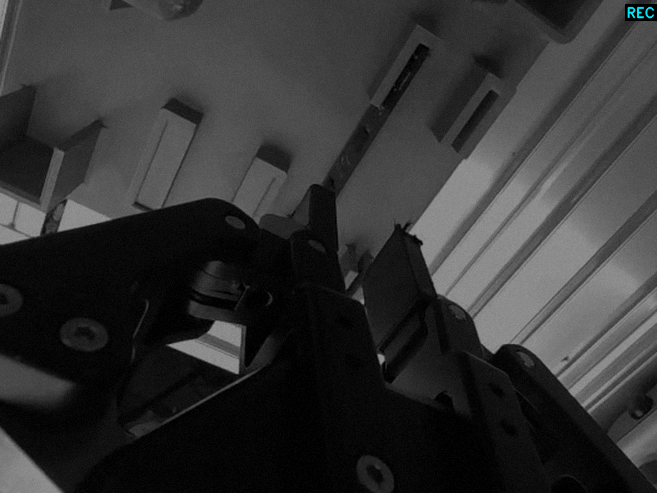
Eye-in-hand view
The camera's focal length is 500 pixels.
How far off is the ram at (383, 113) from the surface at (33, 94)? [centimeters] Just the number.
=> 16.2
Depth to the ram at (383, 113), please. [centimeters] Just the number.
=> 22.0
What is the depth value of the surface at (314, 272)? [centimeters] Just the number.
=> 10.6
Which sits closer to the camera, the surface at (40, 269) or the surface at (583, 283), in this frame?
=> surface at (40, 269)
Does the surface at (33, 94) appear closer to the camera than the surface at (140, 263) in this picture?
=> no
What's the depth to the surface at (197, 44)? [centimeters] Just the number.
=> 21.9
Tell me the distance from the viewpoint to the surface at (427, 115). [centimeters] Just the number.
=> 23.4
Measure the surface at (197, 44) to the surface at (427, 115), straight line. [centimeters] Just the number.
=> 10.9
